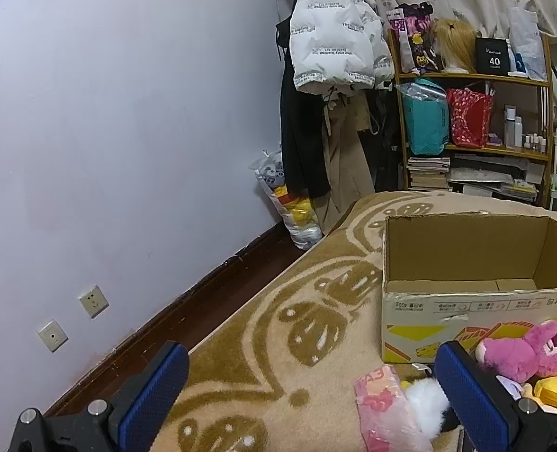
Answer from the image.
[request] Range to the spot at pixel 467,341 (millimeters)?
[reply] Estimated at 233 mm.
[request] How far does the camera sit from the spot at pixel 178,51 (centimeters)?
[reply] About 97.8 cm.
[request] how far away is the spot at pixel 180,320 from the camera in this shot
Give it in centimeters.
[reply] Close to 111.5 cm.
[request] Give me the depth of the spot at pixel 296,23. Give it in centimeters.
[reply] About 87.8 cm.
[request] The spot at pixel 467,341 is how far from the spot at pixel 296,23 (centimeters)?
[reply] Close to 108.2 cm.
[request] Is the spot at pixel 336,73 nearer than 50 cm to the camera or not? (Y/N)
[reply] N.
